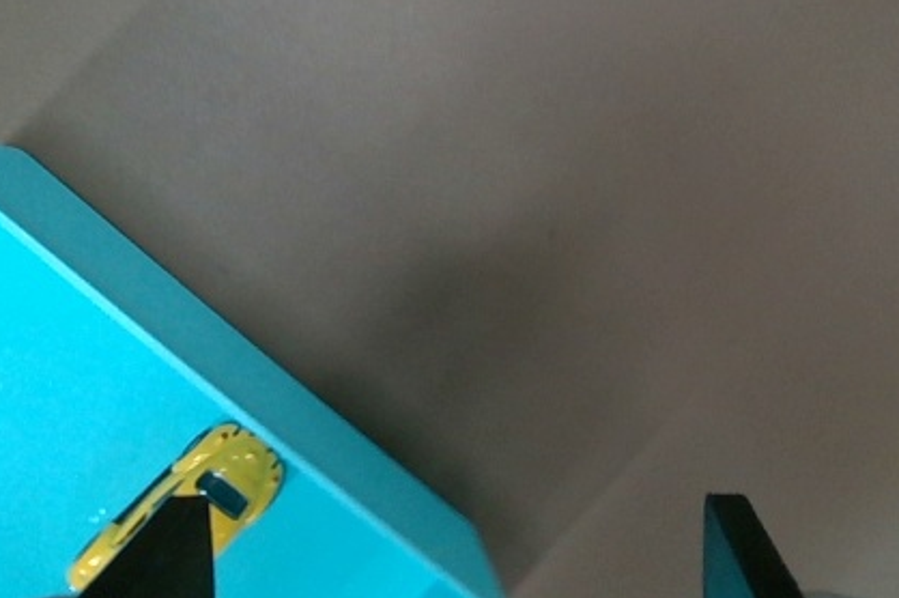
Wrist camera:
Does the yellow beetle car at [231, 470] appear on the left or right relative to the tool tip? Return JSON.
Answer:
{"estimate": "left"}
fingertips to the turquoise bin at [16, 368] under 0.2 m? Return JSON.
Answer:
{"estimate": false}
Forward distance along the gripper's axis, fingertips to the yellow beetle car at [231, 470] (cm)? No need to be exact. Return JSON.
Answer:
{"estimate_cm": 20}
